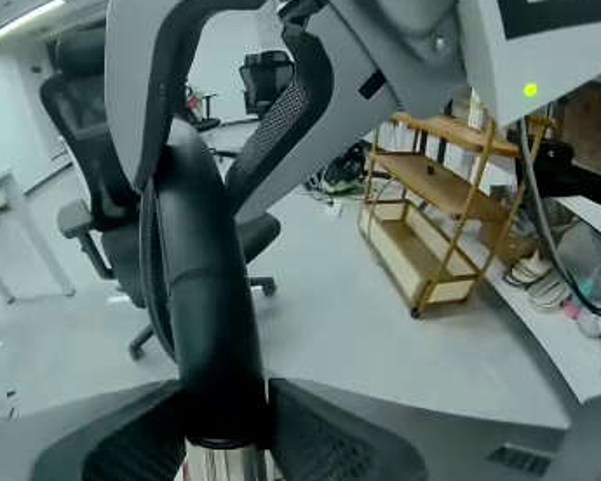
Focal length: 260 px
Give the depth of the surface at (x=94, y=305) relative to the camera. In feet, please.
Depth: 3 feet.
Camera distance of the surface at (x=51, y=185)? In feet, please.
Looks like 9 feet.
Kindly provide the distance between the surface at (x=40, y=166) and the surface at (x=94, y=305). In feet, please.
About 13 feet.
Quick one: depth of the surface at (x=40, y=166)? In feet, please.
Around 10 feet.
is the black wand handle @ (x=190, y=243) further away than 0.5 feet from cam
no
